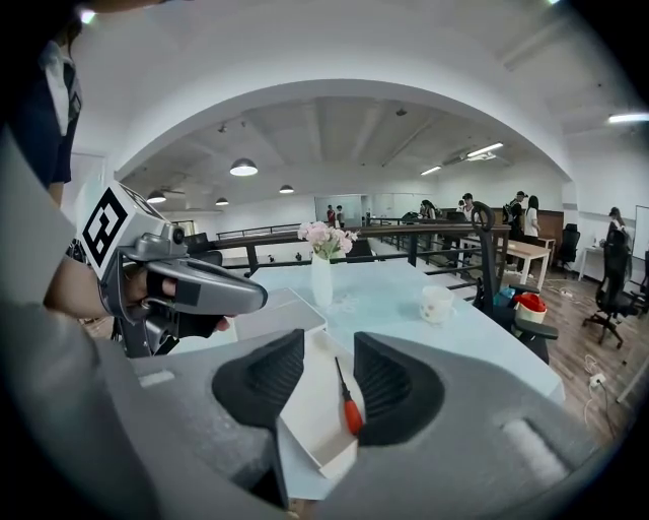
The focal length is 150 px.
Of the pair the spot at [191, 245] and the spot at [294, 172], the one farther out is the spot at [294, 172].
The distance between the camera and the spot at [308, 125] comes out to 294.6 cm.
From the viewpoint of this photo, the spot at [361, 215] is 563.8 cm away.
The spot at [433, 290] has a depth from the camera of 44.2 cm.
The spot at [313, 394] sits 23.5 cm from the camera.
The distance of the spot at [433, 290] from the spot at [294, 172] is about 570.7 cm.
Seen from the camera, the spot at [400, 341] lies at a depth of 8.3 cm.
